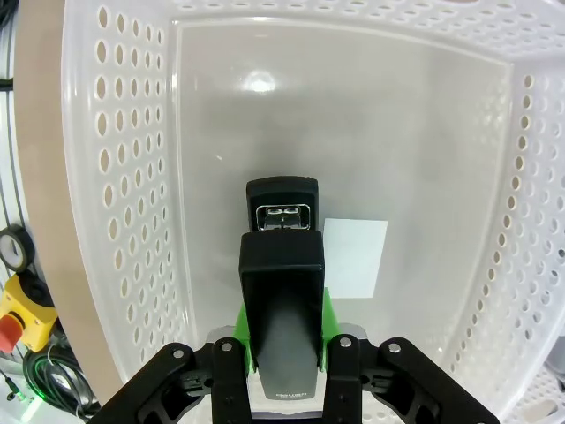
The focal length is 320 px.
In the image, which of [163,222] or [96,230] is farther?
[163,222]

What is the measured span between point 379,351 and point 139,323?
0.097 meters

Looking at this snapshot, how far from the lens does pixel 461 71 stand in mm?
140

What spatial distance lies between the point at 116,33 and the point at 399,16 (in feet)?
0.373

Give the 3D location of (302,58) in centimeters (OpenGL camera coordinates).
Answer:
(0.9, 7.5, -13.8)

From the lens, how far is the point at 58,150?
0.486 feet

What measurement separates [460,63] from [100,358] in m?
0.309

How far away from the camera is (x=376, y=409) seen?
0.210m

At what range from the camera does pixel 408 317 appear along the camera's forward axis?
0.195m

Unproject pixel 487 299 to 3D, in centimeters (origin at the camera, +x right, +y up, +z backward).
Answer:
(13.3, -5.2, -17.4)

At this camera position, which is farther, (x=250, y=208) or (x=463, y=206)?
(x=463, y=206)

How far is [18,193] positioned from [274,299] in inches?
14.64

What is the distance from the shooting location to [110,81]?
0.290 feet

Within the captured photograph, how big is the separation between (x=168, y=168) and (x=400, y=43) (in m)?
0.130

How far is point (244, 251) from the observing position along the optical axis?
9.7 cm

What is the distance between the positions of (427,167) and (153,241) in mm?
143

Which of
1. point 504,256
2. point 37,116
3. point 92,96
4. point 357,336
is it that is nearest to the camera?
point 92,96

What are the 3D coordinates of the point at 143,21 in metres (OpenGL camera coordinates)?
(-0.054, 0.076, -0.099)

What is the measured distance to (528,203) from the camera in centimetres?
14.2

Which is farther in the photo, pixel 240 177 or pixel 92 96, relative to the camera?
pixel 240 177

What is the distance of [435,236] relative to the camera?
0.174m

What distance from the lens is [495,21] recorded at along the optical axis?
9.3cm

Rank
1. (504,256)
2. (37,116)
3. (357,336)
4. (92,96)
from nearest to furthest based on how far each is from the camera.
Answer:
(92,96) → (357,336) → (37,116) → (504,256)
